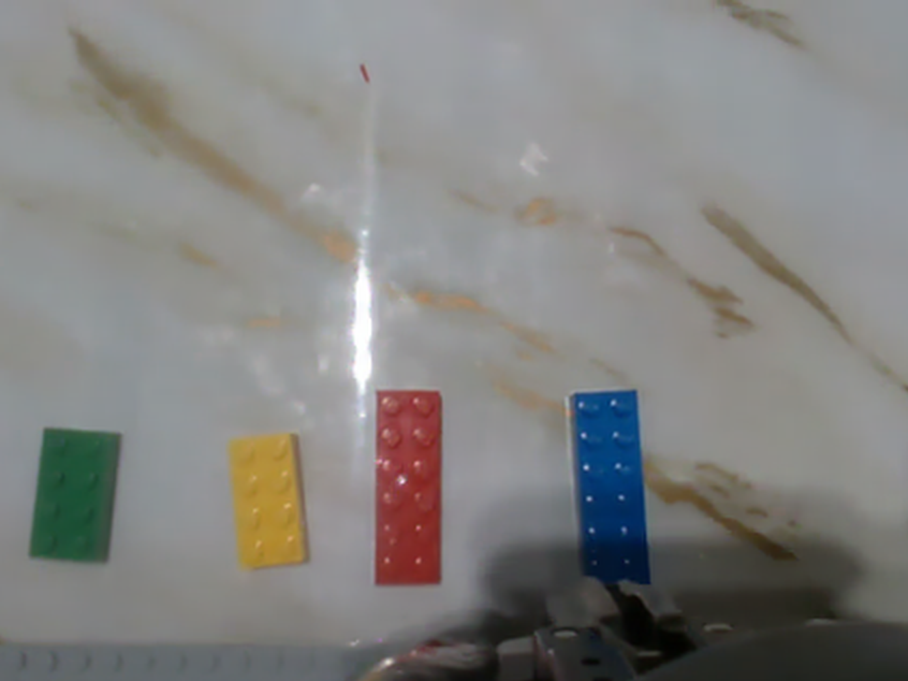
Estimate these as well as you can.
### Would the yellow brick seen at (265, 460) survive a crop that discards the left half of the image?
no

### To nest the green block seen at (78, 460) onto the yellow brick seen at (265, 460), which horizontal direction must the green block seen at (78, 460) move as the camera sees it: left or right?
right

